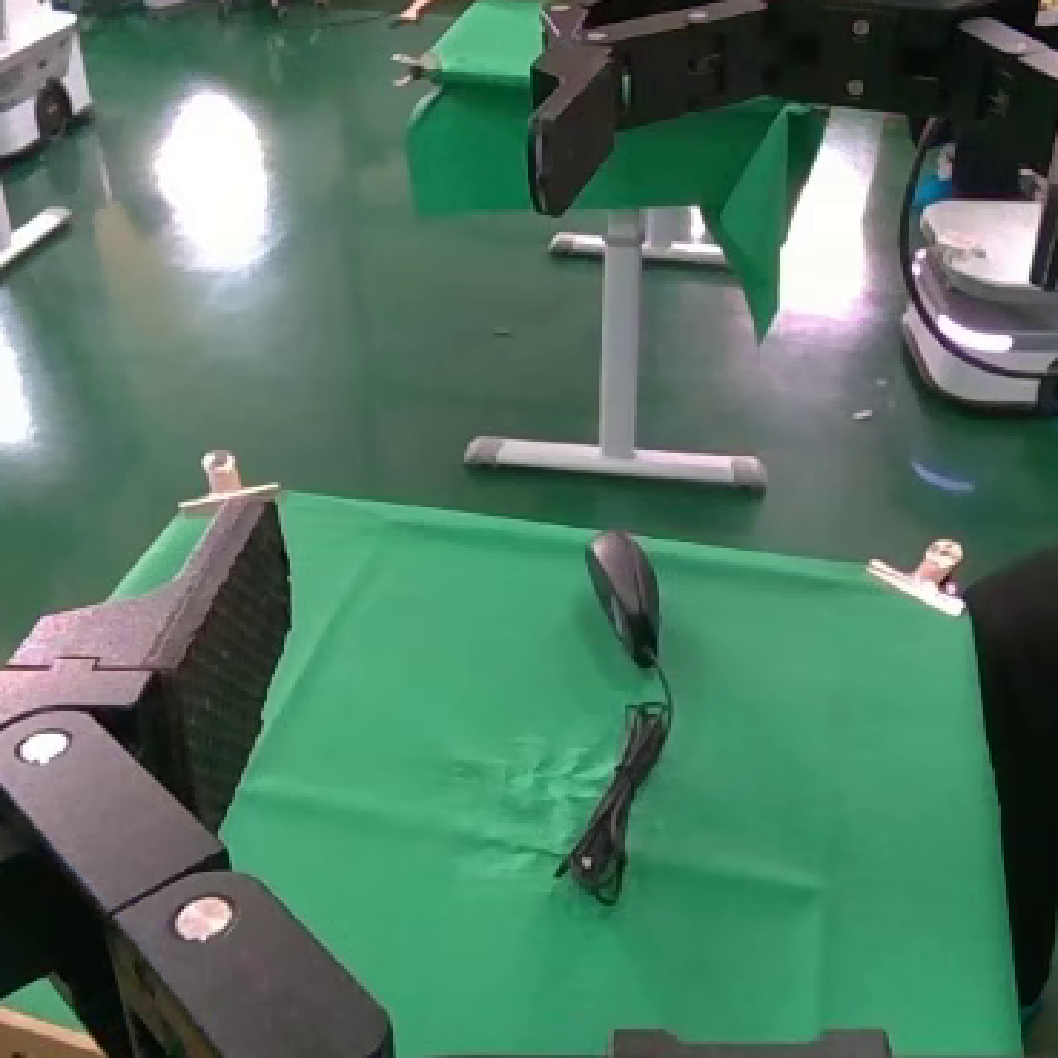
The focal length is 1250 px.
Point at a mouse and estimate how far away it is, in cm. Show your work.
Location: (620, 563)
Opposite edges: (605, 535), (656, 653)
Size in the image = √((656 − 605)² + (653 − 535)²) = 129 px
Actual size ≈ 8.8 cm
Distance from the camera = focal length × actual size ÷ size in the image = 1250 × 8.8 ÷ 129 = 85.3 cm
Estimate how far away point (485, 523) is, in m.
0.921
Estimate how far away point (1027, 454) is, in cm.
233.9
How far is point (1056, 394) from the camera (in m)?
2.461
